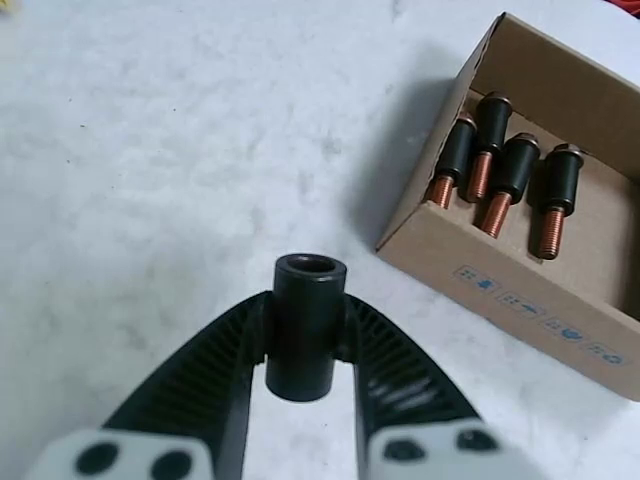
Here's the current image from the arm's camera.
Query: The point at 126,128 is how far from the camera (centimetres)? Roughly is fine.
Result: 23
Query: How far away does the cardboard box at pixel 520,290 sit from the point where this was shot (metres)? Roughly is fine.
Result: 0.18
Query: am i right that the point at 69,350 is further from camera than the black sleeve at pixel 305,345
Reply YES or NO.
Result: YES
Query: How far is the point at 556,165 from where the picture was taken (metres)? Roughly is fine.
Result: 0.25
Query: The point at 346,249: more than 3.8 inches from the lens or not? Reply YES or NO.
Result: YES
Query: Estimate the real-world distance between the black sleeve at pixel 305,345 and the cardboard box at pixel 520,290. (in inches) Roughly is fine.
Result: 4
